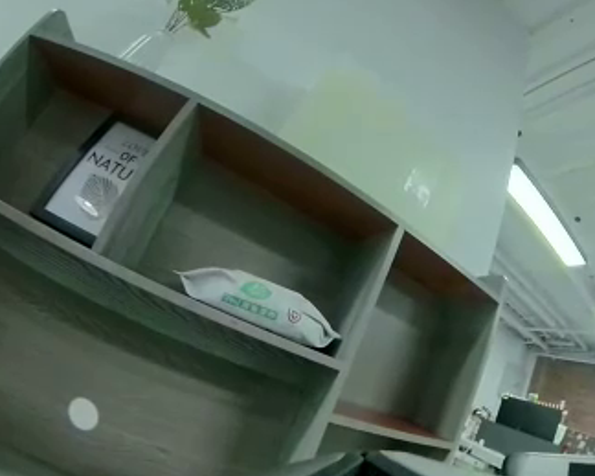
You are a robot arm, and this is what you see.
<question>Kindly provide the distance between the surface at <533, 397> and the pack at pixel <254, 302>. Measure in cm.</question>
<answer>The distance is about 272.7 centimeters.</answer>
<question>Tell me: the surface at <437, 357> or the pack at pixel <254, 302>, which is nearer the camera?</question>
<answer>The pack at pixel <254, 302>, by the look of it.</answer>
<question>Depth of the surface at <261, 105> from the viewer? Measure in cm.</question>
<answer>52.1 centimeters, roughly.</answer>
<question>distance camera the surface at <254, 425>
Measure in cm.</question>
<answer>Estimated at 37.5 centimeters.</answer>
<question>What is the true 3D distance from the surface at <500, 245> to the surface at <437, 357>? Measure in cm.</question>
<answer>Best guess: 279.2 centimeters.</answer>
